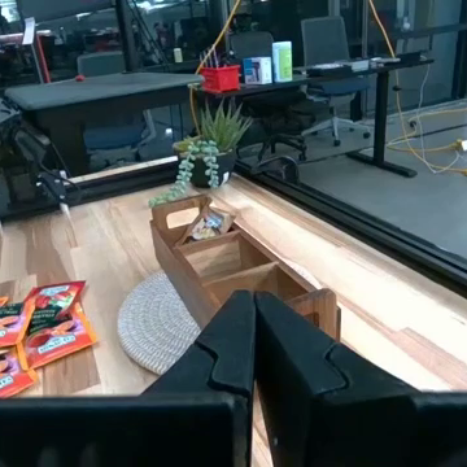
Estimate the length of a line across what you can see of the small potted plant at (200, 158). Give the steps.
Real span ≈ 10.5 cm
Endpoints: (174, 147), (230, 171)
Span in the image = √((230 - 174)² + (171 - 147)²) = 61 px
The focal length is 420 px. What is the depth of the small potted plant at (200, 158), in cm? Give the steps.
Depth = focal length × real span / span in the image = 420 × 10.5 / 61 = 72.3 cm
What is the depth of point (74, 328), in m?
0.391
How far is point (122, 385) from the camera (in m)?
0.325
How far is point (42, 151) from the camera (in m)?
0.676
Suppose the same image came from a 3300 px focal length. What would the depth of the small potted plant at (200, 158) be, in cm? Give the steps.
Depth = focal length × real span / span in the image = 3300 × 10.5 / 61 = 568.0 cm
